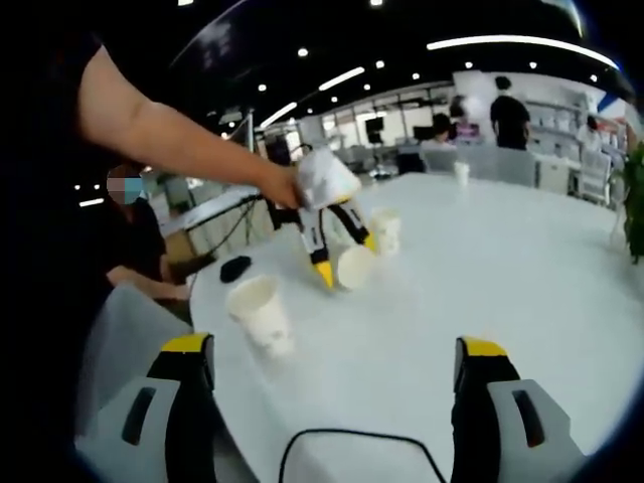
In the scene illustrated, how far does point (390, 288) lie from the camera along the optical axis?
33.3 cm

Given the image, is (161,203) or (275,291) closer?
(275,291)

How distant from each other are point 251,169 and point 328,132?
5.768 m

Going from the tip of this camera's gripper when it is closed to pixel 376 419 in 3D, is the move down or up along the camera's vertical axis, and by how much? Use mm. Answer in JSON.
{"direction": "down", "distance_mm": 116}

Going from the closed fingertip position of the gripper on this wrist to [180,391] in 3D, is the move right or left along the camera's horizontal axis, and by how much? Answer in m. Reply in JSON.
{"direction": "left", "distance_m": 0.067}

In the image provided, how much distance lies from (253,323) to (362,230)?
0.740 feet

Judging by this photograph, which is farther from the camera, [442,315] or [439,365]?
[442,315]

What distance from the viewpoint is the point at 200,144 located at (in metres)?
0.222

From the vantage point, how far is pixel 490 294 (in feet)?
0.827

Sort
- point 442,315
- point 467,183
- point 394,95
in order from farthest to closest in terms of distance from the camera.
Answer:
point 394,95 > point 467,183 > point 442,315

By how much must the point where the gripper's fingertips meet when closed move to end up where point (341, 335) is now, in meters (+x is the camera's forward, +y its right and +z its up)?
(0.141, 0.001, -0.067)

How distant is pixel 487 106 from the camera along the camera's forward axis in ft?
6.327

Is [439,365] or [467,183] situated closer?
[439,365]

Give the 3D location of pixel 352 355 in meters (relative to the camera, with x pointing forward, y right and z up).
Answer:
(0.235, 0.025, -0.136)

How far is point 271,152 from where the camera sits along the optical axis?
207.28 inches

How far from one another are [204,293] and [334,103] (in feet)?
19.819

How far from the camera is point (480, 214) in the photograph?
49.0 cm

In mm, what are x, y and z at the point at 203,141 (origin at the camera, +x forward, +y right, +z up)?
(224, -173, 139)

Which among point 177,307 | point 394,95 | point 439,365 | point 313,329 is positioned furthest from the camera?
point 394,95

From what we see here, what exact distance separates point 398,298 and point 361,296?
0.060 meters

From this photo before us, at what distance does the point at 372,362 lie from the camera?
0.219 m

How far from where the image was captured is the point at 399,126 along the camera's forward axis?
193.00 inches

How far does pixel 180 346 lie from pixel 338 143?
5.977 meters

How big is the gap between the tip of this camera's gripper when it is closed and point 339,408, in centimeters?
12.4

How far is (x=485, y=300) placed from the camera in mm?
247

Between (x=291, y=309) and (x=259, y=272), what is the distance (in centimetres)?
17.6

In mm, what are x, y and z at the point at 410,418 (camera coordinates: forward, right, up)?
(145, 75, -168)
